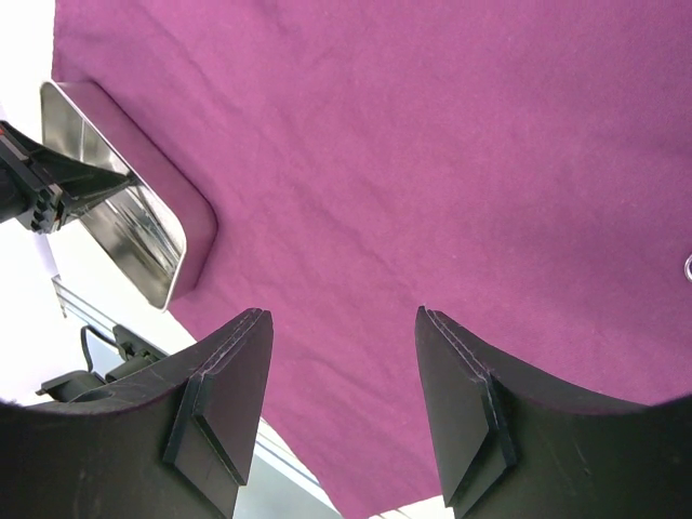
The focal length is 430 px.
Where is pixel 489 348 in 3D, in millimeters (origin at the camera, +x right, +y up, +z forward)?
(34, -21, 101)

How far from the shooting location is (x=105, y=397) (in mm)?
71

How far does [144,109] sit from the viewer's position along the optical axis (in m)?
0.41

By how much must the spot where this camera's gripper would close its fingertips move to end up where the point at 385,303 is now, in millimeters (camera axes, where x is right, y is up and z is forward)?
(35, -16, 181)

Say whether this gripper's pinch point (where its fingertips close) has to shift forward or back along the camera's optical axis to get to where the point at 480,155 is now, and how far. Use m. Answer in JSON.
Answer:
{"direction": "forward", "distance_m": 0.097}

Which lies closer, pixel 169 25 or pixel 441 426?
pixel 441 426

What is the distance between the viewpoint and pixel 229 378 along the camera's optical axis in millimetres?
98

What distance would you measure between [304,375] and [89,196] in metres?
0.28

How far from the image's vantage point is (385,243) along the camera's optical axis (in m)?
0.31

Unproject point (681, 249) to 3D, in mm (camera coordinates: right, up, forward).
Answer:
(167, 4, 208)

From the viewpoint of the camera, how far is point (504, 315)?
277 millimetres

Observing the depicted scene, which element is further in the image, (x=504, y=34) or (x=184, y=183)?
(x=184, y=183)

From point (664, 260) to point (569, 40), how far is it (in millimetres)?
119

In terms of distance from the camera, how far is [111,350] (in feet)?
2.38

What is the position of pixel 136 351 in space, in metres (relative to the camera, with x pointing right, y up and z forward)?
(-0.316, -0.144, 0.646)

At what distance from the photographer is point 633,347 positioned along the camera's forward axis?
9.41 inches

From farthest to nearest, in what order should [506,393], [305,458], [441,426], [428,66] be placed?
[305,458] > [428,66] > [441,426] > [506,393]

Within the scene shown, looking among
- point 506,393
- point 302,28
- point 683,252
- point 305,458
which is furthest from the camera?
point 305,458

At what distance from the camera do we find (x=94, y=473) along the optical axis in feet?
0.17

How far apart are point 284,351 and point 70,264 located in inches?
18.64

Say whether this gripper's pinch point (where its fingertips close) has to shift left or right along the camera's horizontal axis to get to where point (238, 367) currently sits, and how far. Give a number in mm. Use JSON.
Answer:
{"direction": "left", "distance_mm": 23}

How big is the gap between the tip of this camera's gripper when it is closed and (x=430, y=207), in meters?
0.15

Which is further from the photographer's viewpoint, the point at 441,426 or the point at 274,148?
the point at 274,148

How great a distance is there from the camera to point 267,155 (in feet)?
1.12

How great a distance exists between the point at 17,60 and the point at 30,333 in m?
0.49

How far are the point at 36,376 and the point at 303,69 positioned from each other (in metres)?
0.84

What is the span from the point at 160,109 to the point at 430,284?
29.8 centimetres
